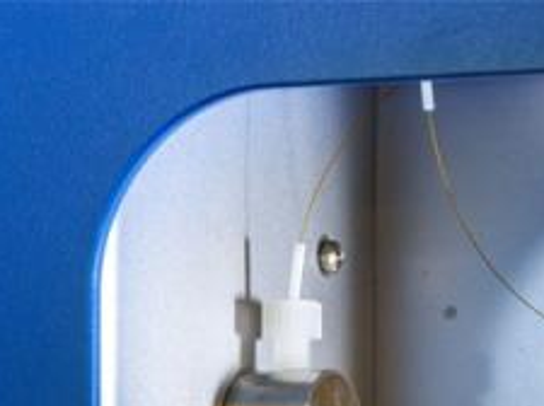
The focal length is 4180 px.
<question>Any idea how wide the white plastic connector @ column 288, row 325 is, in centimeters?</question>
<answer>1.2 centimeters wide.</answer>
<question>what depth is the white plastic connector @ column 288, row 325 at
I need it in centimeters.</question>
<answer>Somewhere near 79.2 centimeters.</answer>
